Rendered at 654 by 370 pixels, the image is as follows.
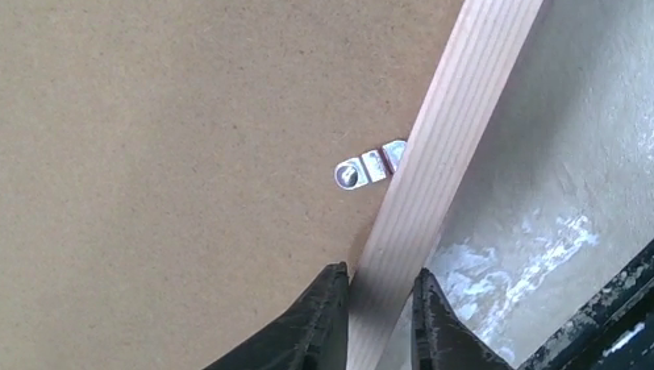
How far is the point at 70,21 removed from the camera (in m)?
0.203

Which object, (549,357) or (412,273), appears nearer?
(412,273)

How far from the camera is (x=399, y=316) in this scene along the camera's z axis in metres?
0.106

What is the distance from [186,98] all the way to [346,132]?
56mm

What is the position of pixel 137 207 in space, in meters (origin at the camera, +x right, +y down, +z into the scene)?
(-0.069, 0.008, 0.218)

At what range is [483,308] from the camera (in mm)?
193

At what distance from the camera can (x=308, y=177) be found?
0.191 m

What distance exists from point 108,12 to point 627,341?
207 mm

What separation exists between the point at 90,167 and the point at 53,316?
7.4cm

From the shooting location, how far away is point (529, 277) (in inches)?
7.26

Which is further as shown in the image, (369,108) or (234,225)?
(234,225)

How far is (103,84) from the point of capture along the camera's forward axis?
0.678ft

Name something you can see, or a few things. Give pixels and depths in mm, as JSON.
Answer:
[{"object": "pale rail", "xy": [478, 63], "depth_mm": 137}, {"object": "small metal clip", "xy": [370, 167], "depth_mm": 181}]

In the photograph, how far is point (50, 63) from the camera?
212 millimetres

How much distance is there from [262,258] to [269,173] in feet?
0.108

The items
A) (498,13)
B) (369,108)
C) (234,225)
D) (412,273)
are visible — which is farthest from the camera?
(234,225)

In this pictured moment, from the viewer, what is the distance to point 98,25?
20.0 cm

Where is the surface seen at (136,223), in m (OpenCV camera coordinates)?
(-0.070, 0.014, 0.221)
